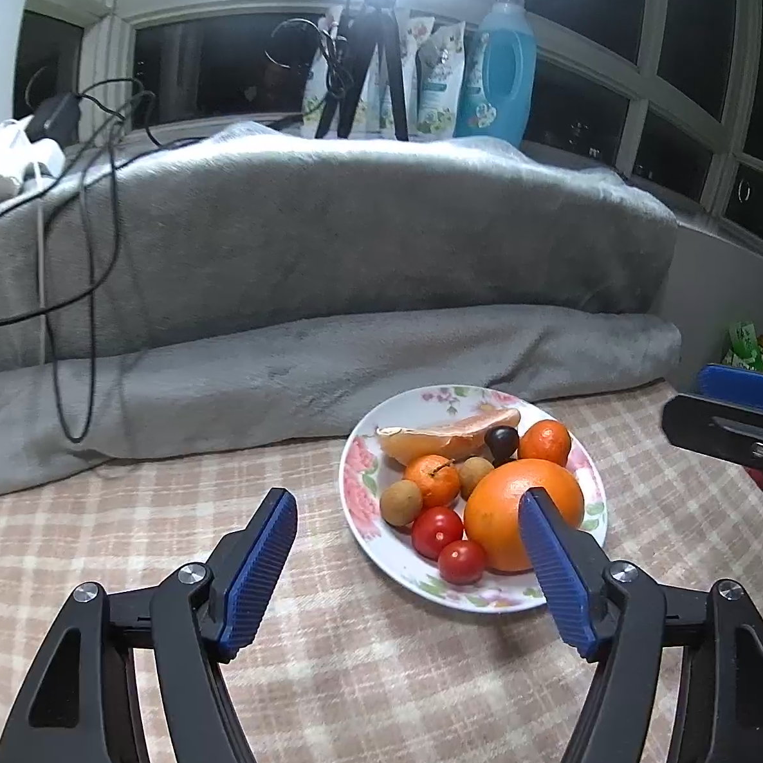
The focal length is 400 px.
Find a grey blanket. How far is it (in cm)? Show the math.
Pixel: (299, 385)
Opposite edges: (285, 324), (303, 437)
Apparent size = √((303 − 285)² + (437 − 324)²) = 114 px
Physical size ≈ 8.3 cm
Distance from the camera = focal length × physical size / apparent size = 400 × 8.3 / 114 = 29.1 cm
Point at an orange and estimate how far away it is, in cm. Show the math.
Pixel: (439, 484)
Opposite edges: (419, 457), (450, 502)
Apparent size = √((450 − 419)² + (502 − 457)²) = 55 px
Physical size ≈ 3.5 cm
Distance from the camera = focal length × physical size / apparent size = 400 × 3.5 / 55 = 25.5 cm
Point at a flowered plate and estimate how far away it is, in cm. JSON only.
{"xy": [367, 469], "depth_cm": 25.1}
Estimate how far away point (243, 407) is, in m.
0.258
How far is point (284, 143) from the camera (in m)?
0.223
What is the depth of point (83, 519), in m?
0.200
